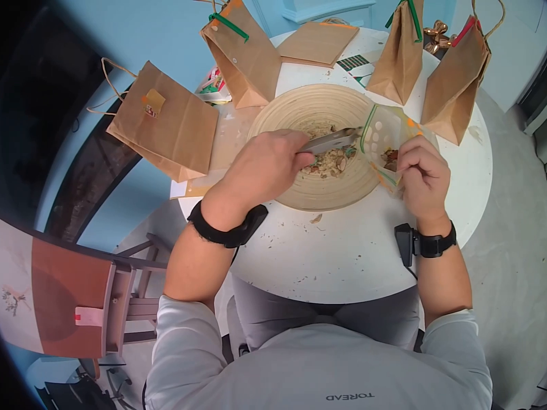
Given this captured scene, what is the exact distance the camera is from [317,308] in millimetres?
533

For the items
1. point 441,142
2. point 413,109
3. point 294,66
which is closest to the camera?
point 441,142

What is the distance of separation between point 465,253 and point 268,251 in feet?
3.05

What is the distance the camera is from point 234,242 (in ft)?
0.91

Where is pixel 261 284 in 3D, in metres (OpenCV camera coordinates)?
(-0.025, 0.153, 0.387)

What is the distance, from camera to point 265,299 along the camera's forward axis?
45.5 cm

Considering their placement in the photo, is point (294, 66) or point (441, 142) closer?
point (441, 142)

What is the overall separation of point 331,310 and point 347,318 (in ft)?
0.33

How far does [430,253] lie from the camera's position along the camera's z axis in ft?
0.81

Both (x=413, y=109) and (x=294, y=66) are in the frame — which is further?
(x=294, y=66)

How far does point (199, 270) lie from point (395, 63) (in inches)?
21.49

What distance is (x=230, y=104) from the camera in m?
0.55

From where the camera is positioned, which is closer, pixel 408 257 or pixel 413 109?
pixel 408 257

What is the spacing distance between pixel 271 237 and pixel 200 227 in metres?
0.18

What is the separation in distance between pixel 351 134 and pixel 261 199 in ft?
0.53

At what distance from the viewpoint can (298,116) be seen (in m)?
0.44

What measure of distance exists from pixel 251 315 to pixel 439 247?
1.419 feet

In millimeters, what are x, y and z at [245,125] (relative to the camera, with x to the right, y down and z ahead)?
(-74, -201, 503)

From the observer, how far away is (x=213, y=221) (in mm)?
245

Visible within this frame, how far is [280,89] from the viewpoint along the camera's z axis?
0.51 metres

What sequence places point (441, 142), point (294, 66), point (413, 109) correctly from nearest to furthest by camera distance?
point (441, 142) → point (413, 109) → point (294, 66)

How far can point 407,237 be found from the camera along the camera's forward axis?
276mm

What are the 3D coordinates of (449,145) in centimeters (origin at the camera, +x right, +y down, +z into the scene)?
(38.7, -13.8, 33.3)
